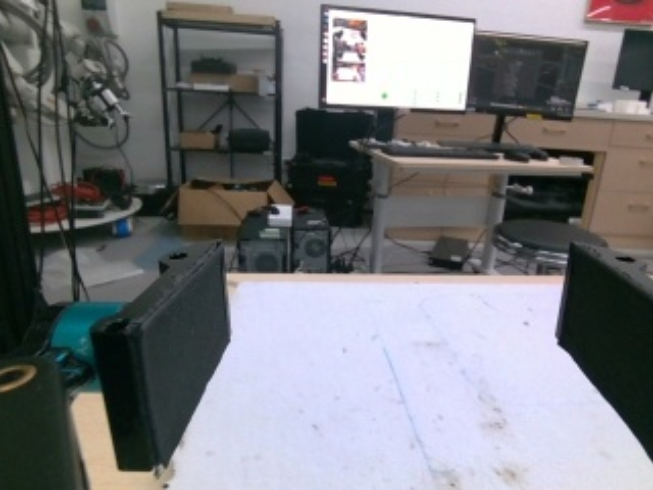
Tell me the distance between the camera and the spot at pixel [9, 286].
approximately 1.04 meters
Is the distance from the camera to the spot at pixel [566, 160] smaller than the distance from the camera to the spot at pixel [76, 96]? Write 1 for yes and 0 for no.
1
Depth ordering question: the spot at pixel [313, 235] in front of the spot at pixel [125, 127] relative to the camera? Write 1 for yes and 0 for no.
1
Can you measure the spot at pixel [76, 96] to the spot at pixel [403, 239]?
approximately 1.99 meters
